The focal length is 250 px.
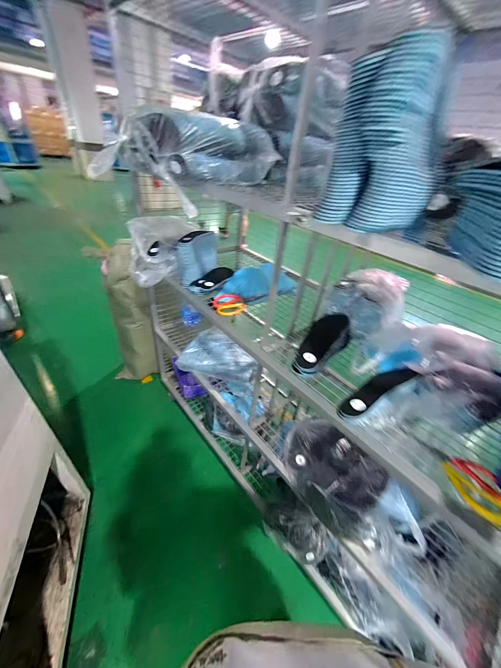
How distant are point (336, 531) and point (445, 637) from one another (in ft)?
0.888

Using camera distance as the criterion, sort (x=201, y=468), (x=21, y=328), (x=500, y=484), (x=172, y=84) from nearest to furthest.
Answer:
(x=500, y=484) → (x=172, y=84) → (x=201, y=468) → (x=21, y=328)

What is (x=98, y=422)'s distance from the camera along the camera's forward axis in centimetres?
135.5

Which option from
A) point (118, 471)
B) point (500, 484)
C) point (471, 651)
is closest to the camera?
point (500, 484)

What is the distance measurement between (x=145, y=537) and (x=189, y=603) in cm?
30.7

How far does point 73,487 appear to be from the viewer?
3.132 ft

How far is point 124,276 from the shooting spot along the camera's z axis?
1.218 meters

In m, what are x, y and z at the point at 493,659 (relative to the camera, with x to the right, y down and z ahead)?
(0.518, 0.694, 0.541)

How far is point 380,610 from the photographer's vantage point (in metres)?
0.760

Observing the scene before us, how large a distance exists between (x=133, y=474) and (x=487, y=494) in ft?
4.405

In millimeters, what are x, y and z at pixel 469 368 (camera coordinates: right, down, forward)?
(487, 76, 565)

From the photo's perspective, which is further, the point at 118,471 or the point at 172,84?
the point at 118,471

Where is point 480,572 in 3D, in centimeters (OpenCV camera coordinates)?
(58.3, 60.6, 64.4)

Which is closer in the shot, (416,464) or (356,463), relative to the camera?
(416,464)

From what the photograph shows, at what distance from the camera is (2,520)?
55.6 cm

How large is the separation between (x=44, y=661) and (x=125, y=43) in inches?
69.72

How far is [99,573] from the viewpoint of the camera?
0.952 metres

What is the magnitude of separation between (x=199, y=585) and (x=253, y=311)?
120.7cm

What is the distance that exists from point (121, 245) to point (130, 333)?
1.744 ft

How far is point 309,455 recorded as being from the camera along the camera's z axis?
0.781 metres

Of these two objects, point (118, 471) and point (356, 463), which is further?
point (118, 471)

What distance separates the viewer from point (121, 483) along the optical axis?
3.995 ft

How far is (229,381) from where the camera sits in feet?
3.751
